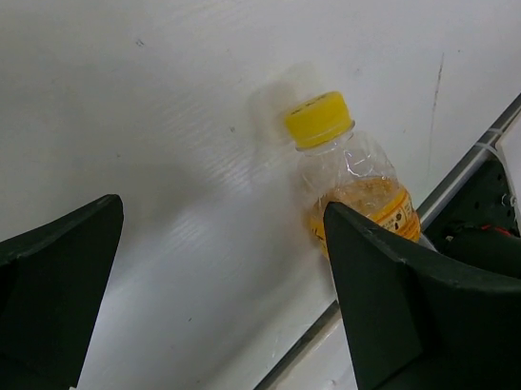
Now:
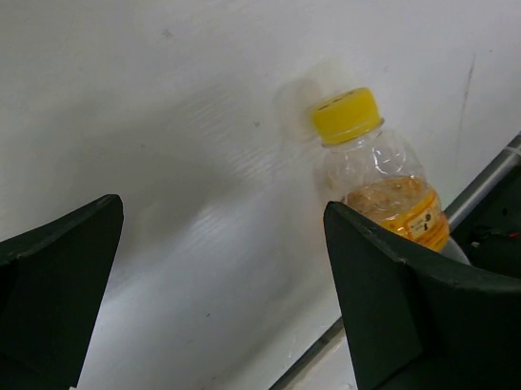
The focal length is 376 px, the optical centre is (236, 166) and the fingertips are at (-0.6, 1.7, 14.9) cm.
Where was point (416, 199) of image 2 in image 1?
[387, 199]
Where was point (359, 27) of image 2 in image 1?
[330, 31]
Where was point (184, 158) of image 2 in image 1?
[160, 166]
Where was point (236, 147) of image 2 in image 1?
[212, 153]
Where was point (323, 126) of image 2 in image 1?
[296, 129]
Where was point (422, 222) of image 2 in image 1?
[393, 221]
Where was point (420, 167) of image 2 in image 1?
[391, 168]
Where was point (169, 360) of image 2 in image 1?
[153, 362]
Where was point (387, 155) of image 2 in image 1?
[360, 156]
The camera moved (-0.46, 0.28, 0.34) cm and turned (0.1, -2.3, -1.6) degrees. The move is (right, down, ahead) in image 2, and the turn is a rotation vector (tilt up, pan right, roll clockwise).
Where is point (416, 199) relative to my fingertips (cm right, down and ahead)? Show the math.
Match in image 1: (387, 199)
Lens distortion: small, but there's too little parallax to triangulate reliably
Estimated depth ≈ 18.8 cm
Right of the camera = (x - centre x) * depth / focal length = (416 - 236) * 18.8 / 376 = 9.0 cm
Down from the camera = (y - centre y) * depth / focal length = (199 - 166) * 18.8 / 376 = 1.6 cm
Offset = (right, down, depth) - fingertips = (9.0, 1.6, 18.8) - (-0.6, 1.7, 14.9) = (9.6, -0.1, 3.9) cm
Between the fingers? no
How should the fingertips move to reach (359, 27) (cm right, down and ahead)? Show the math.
Match in image 1: (330, 31)
Lens distortion: small
With the camera's turn undone = (330, 31) rotated by (-0.1, 2.3, 1.6) degrees = (350, 33)
Parallax in x = 350 - 359 = -9 px, too small to triangulate
Estimated depth ≈ 21.9 cm
Right of the camera ≈ 7.3 cm
Down from the camera ≈ -8.2 cm
Offset = (right, down, depth) - fingertips = (7.3, -8.2, 21.9) - (-0.6, 1.7, 14.9) = (7.9, -9.9, 7.0) cm
Between the fingers? no
